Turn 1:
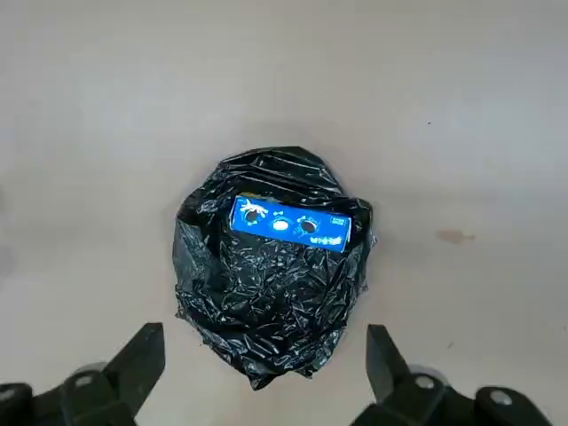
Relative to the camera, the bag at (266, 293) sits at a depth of 59.4 cm.
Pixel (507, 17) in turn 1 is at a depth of 51.6 cm.
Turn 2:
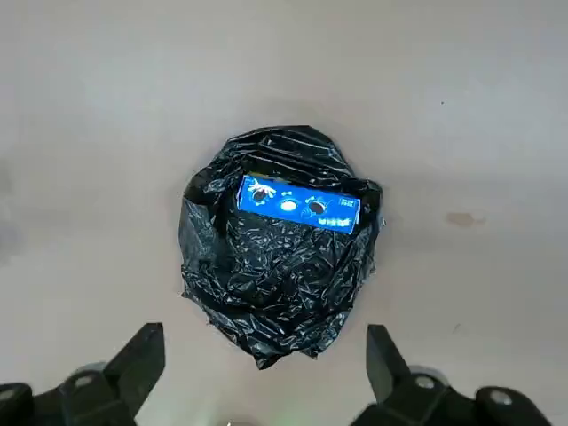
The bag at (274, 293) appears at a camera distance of 60.0 cm.
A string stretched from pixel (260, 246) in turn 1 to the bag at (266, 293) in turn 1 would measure 8.4 cm.
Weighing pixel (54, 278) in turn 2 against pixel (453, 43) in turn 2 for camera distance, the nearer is pixel (453, 43) in turn 2.
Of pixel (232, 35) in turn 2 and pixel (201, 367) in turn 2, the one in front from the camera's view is pixel (232, 35) in turn 2.
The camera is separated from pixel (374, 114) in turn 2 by 53.5 cm.
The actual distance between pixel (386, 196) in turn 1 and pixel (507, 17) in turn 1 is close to 32.0 cm.
